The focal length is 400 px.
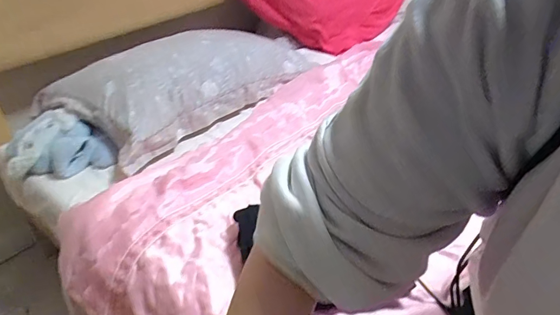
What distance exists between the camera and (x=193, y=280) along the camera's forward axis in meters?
0.580

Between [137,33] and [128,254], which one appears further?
[137,33]

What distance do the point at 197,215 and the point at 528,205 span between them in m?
0.556

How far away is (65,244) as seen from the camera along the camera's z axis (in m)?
0.730

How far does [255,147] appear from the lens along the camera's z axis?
86.8cm

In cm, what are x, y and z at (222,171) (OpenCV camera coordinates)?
(-11.4, 2.9, 80.2)

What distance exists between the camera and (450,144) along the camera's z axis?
0.228 m

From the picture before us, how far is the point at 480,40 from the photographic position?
0.199 metres

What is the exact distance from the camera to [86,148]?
876 mm

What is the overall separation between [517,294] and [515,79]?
0.131 m

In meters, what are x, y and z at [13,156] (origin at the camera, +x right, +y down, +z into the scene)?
(-0.601, -0.002, 0.902)

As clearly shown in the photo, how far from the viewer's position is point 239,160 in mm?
833

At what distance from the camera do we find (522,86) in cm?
19.8

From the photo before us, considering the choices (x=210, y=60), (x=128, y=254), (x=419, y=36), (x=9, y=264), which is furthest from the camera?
(x=9, y=264)

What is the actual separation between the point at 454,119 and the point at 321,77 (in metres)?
0.967

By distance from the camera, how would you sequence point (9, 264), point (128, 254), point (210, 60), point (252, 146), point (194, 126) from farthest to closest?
point (9, 264) > point (210, 60) > point (194, 126) > point (252, 146) > point (128, 254)

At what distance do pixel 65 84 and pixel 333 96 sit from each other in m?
0.692

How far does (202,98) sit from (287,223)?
0.754 metres

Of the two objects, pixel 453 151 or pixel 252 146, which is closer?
pixel 453 151

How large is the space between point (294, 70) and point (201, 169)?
0.543m

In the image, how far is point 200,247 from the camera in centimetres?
62.7

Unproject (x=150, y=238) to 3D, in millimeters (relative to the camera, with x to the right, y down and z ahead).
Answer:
(-215, 134, 662)
